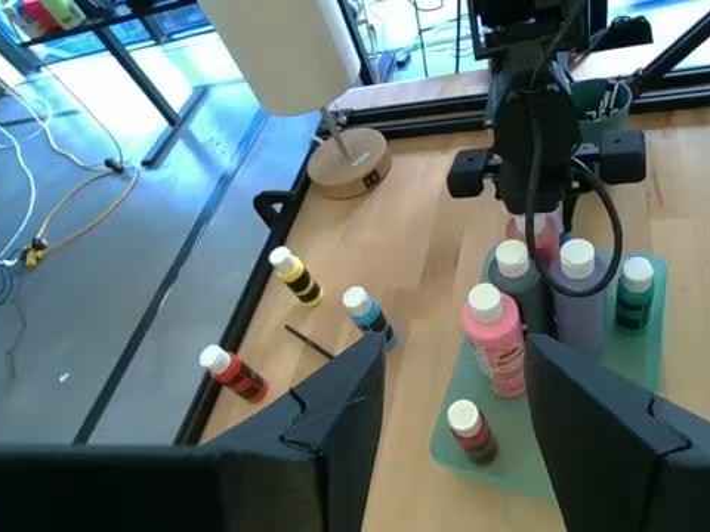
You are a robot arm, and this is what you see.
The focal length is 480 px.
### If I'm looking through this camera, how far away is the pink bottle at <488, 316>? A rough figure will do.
approximately 0.40 m

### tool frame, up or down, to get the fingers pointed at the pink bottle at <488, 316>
down

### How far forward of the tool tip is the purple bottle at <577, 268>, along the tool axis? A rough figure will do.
approximately 0.27 m

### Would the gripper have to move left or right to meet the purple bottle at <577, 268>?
right

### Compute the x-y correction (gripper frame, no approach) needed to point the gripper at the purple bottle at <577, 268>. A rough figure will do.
right: 0.13 m, down: 0.08 m

